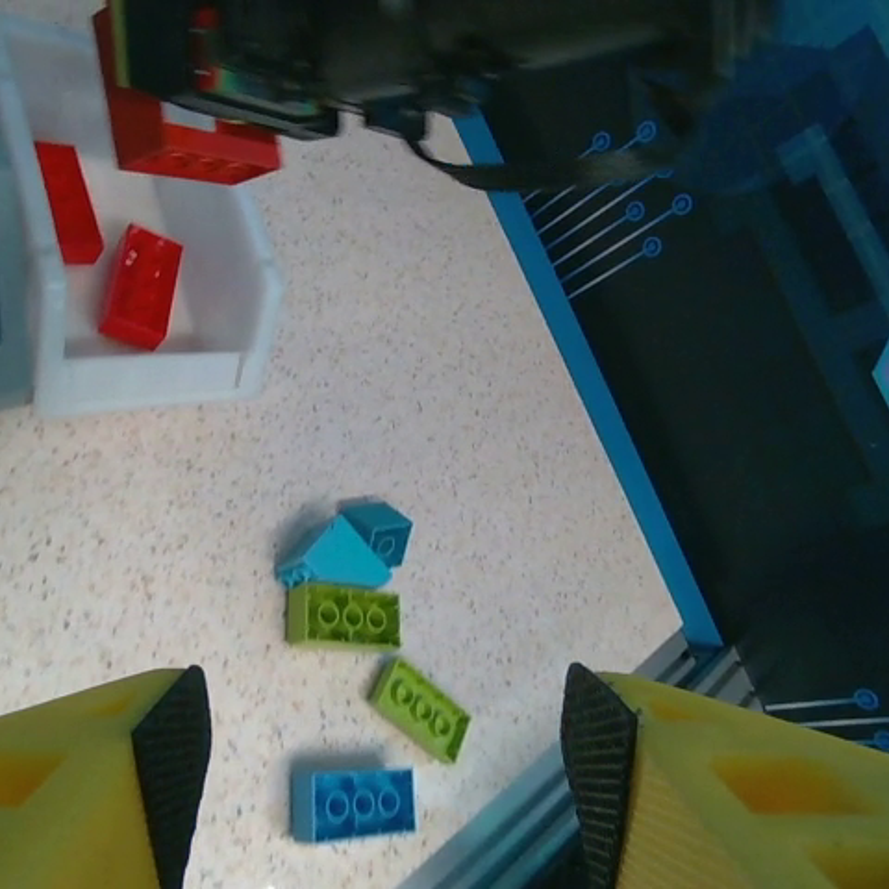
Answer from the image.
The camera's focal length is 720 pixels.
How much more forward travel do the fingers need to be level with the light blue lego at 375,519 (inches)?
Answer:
11.6 inches ahead.
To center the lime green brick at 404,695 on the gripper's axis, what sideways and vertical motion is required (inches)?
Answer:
The gripper should go 0.4 inches right and 9.7 inches down.
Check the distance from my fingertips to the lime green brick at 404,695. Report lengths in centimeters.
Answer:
Looks like 34.4 centimeters.
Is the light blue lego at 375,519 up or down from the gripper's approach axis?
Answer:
To aim directly at the light blue lego at 375,519, the end effector must shift, in its own frame, down.
